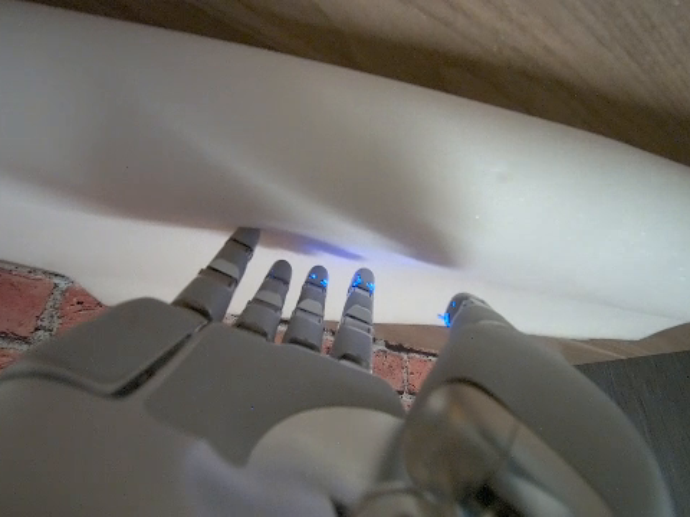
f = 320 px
1. From the camera, how far is pixel 161,69? Tell me briefly.
It's roughly 0.119 meters from the lens.
2. From the camera, how far is pixel 413,66? Tell me briefly.
It's roughly 0.140 meters from the lens.
3. From the camera, how far is pixel 19,88? Tell me briefly.
It's roughly 0.117 meters from the lens.
4. From the camera, how far is pixel 173,89? Tell me briefly.
It's roughly 0.123 meters from the lens.
5. From the camera, how far is pixel 233,125? Tell me briefly.
It's roughly 0.130 meters from the lens.
6. From the camera, how far is pixel 400,129? Tell me briefly.
It's roughly 0.138 meters from the lens.
7. how far away is pixel 288,102 from the camera in this shot
Tell me briefly.
I'd estimate 0.129 meters.
